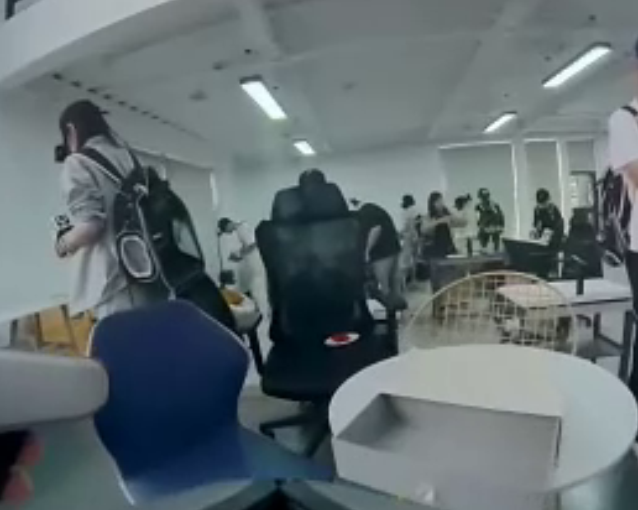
Where along the depth axis is the point at (478,23), counting from the camera?
A: 8.70 m
B: 5.08 m
C: 14.91 m
D: 2.97 m

D

What's the distance to the point at (577,3) from the camera position?
A: 2.47 m
B: 4.05 m

A

Measure the point at (204,479) to the point at (478,23), straight line.
A: 3.78 m
B: 8.14 m

A

Of the point at (194,479) and the point at (597,375), which is a longer way from the camera?
A: the point at (194,479)
B: the point at (597,375)

A

The point at (204,479): more than 0.5 m from the lens or not?
A: No
B: Yes

B

In three-dimensional space, how far apart are the point at (577,3) and the point at (194,479)?
A: 3.91 m
B: 2.19 m
C: 12.42 m
D: 6.97 m

A

